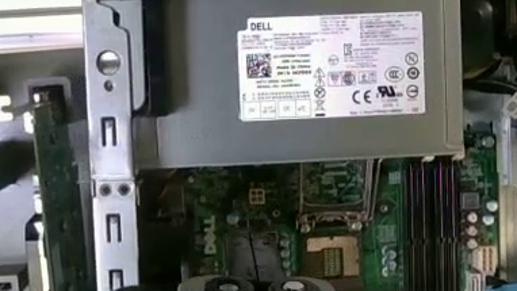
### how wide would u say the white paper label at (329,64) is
approximately 43 mm

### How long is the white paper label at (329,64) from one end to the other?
approximately 77 mm

